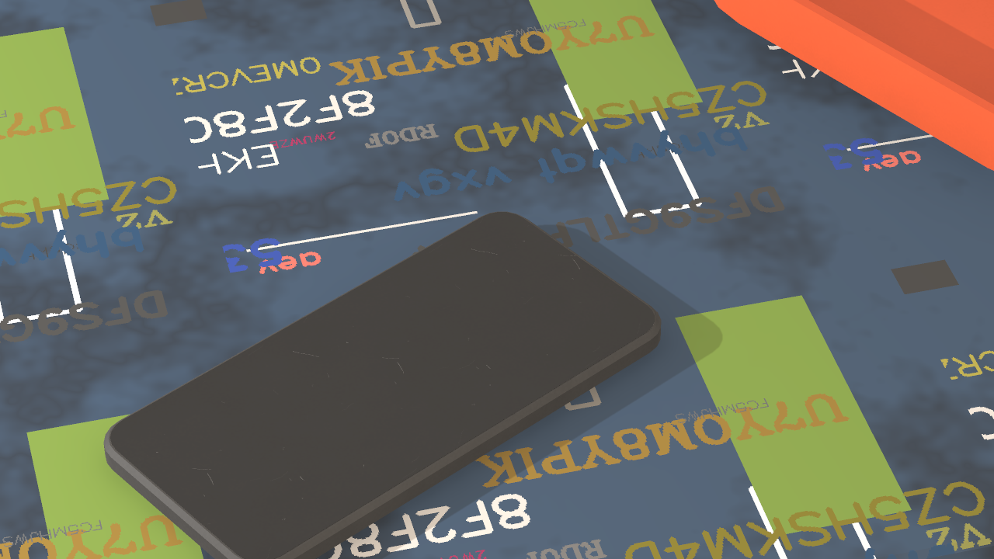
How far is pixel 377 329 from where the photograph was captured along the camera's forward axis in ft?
3.08

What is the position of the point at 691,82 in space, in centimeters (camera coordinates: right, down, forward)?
(6.5, -6.5, 104.4)

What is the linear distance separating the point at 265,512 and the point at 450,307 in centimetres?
10.1

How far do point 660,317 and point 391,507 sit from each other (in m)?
0.12

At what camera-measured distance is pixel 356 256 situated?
0.98 m

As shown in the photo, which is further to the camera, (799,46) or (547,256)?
(799,46)

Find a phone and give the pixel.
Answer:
(381, 392)

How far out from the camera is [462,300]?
948 mm

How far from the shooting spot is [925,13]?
1068 millimetres

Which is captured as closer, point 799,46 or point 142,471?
point 142,471

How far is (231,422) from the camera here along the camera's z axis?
907 millimetres

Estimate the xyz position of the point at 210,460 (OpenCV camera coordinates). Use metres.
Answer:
(-0.082, 0.052, 0.895)

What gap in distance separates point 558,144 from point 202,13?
0.14 meters

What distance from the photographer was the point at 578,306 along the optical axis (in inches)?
37.23

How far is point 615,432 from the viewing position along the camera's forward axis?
3.003 feet

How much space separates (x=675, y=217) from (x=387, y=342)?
11.2cm

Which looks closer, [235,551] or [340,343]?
[235,551]

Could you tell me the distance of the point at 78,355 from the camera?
3.092ft
